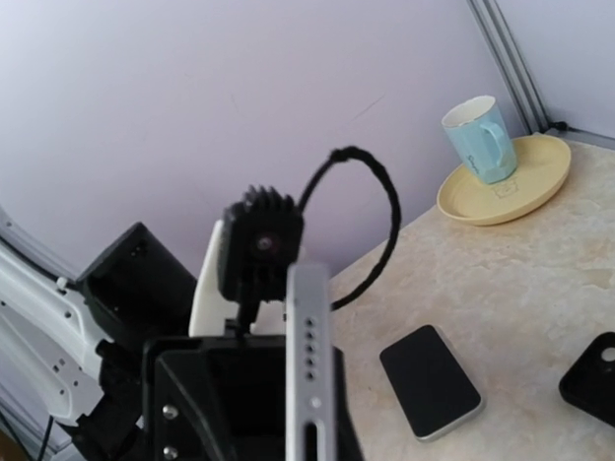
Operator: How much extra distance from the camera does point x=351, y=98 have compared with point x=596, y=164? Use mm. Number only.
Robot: 134
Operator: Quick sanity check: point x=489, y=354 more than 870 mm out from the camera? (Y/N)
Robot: N
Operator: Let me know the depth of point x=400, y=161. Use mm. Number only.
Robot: 796
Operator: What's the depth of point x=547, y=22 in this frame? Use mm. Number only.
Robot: 639
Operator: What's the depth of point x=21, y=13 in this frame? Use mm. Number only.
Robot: 586
